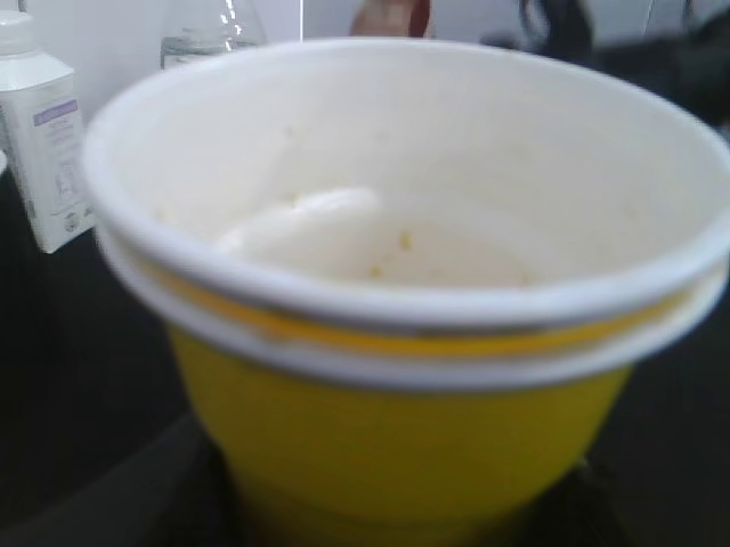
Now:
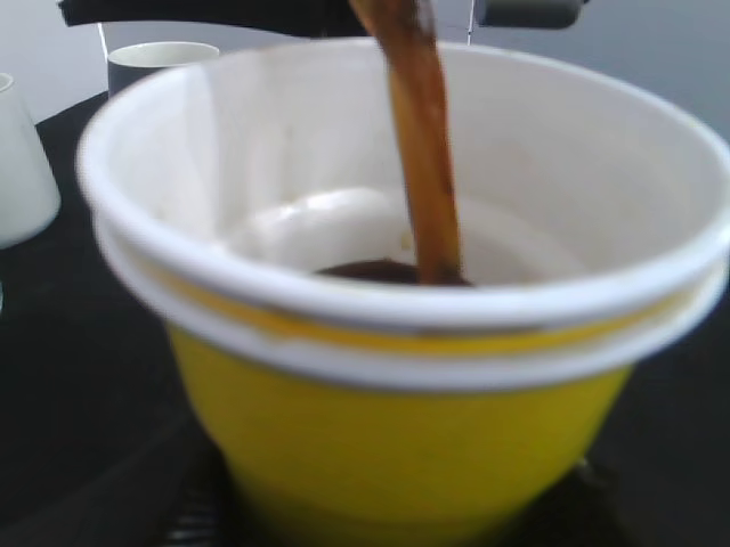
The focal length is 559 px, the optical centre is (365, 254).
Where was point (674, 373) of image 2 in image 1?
out of view
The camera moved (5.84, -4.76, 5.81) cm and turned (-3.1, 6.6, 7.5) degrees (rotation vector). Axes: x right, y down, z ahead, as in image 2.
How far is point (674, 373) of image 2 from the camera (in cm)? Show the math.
In image 1: out of view, so can't triangulate
Depth ≈ 26.2 cm
